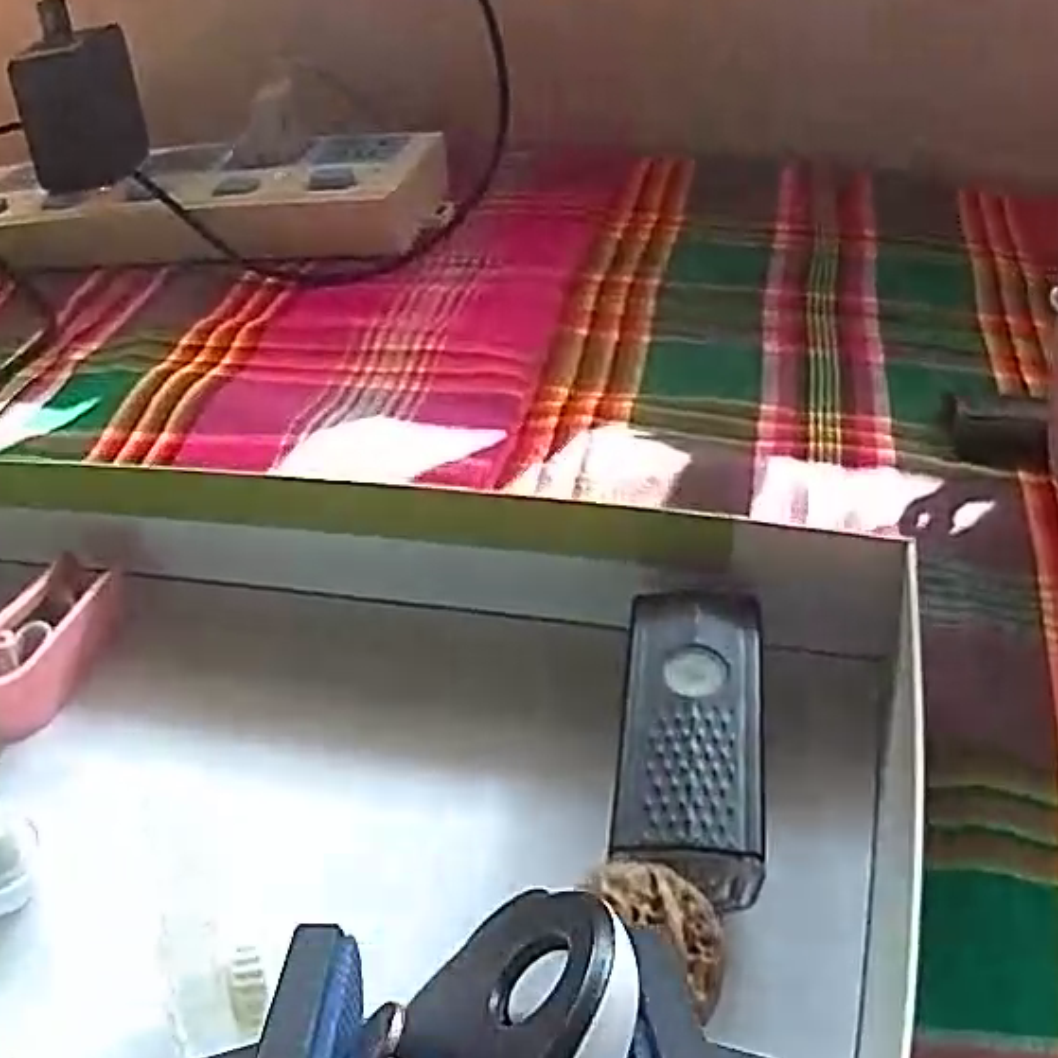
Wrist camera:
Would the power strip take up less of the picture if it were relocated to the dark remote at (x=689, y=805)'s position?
no

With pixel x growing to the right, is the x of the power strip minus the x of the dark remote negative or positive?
negative

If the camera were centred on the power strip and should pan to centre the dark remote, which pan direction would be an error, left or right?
left

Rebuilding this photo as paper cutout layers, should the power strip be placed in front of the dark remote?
no

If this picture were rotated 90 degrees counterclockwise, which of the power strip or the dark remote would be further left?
the power strip

